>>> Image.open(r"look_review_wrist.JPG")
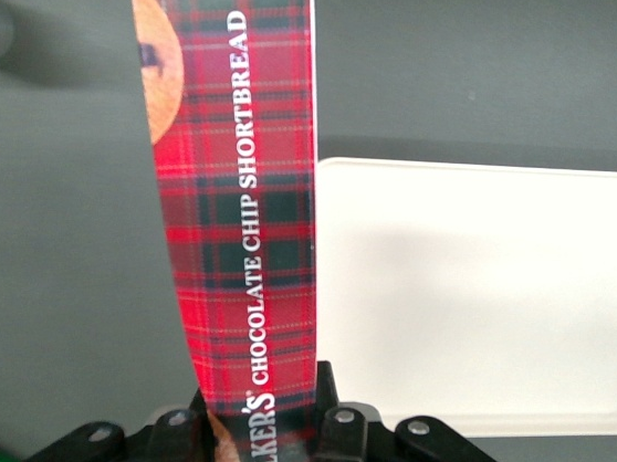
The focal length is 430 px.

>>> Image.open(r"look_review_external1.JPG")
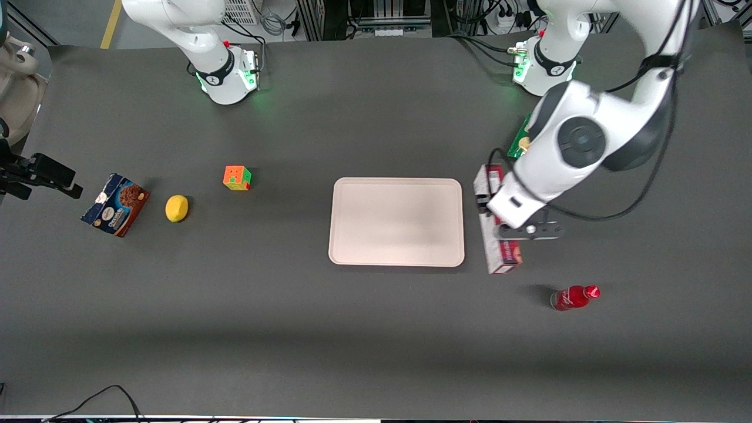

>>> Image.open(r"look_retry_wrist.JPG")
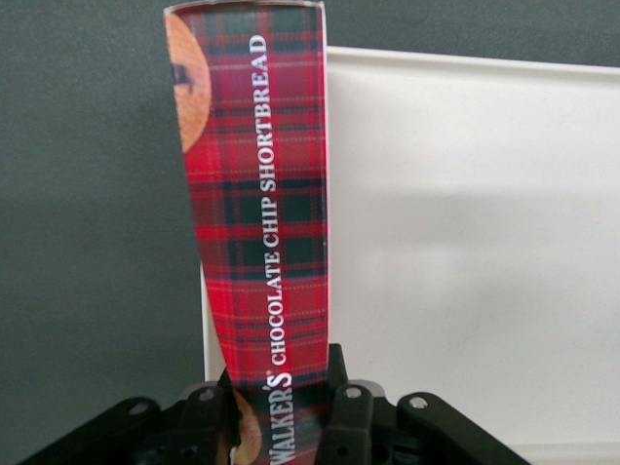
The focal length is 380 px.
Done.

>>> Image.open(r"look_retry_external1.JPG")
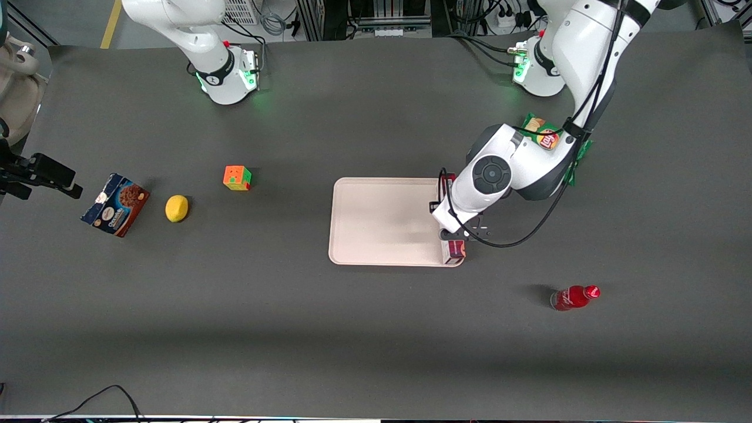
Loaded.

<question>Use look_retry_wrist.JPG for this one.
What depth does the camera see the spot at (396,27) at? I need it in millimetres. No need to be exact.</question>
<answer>188 mm</answer>
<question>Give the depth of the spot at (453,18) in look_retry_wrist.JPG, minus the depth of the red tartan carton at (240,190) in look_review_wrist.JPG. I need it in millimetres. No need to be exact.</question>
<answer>84 mm</answer>
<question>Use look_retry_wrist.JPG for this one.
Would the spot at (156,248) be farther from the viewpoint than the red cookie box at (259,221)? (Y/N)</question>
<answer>Y</answer>
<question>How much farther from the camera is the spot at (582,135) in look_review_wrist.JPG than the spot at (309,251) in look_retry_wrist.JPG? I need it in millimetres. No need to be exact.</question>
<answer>272 mm</answer>
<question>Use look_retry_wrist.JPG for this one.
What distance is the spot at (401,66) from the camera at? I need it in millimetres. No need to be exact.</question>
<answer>196 mm</answer>
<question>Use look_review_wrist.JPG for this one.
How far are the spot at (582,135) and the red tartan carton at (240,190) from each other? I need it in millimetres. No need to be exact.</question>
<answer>395 mm</answer>
